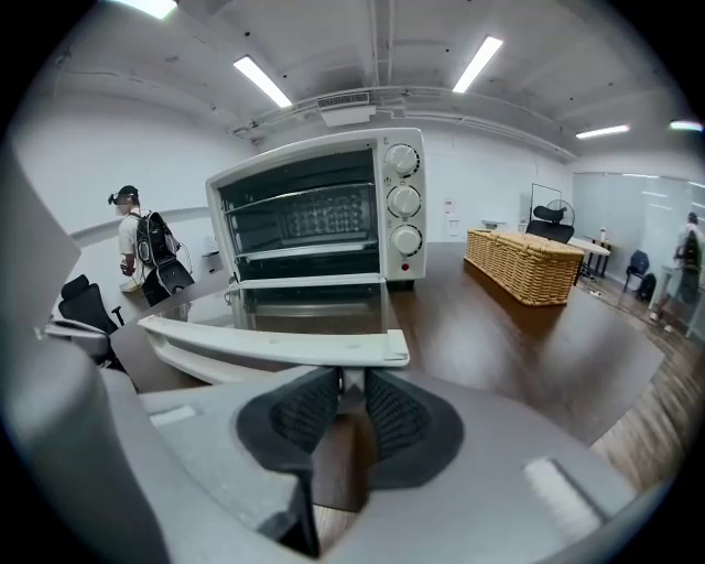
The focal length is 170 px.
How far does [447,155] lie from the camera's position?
2736 mm

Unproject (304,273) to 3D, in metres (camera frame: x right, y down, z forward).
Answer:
(-0.103, -0.018, 0.333)

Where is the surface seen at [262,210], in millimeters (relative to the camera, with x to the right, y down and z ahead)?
(-256, -200, 409)

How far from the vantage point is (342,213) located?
1.570ft

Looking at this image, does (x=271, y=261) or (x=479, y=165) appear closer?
(x=271, y=261)

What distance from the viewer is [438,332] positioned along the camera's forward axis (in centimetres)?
19.0

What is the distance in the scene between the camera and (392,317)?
0.759 ft

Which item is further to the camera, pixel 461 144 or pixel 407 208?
pixel 461 144

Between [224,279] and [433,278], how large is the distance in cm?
64.1

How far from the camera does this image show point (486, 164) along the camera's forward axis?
2621 mm

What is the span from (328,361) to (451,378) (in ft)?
0.384

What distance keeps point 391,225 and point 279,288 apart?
25.9 cm

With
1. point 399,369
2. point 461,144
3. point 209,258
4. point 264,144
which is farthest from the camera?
point 264,144

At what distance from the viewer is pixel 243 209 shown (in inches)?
13.33

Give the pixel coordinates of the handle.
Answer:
(275, 345)

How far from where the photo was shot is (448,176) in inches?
114.63

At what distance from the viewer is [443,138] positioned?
8.507ft

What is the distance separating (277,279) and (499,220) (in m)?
4.714
